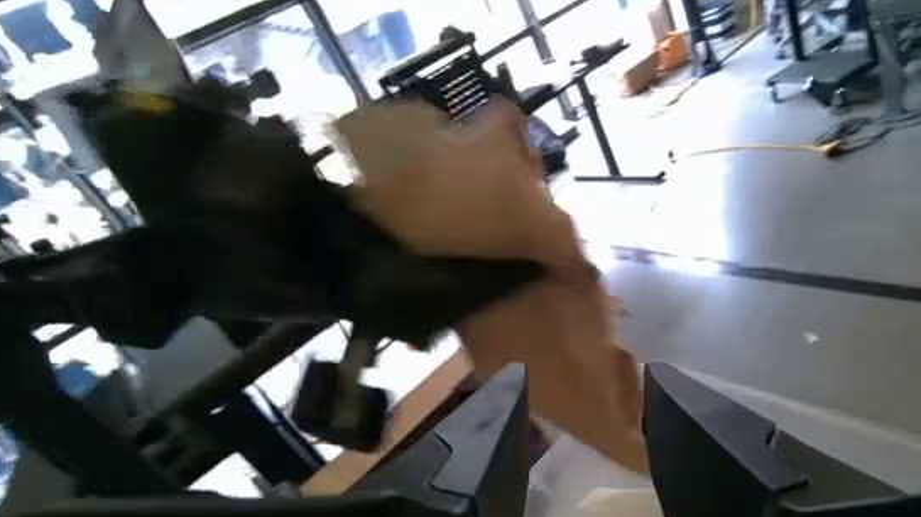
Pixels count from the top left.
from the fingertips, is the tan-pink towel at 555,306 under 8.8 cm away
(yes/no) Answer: no
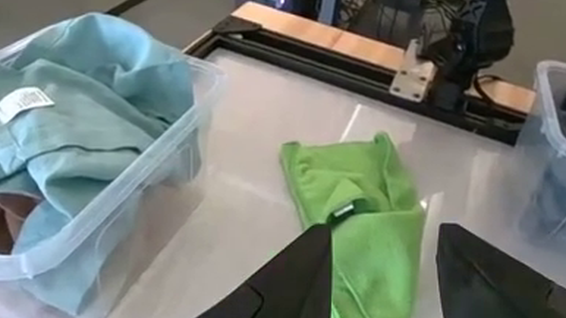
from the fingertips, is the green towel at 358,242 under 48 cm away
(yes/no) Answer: yes
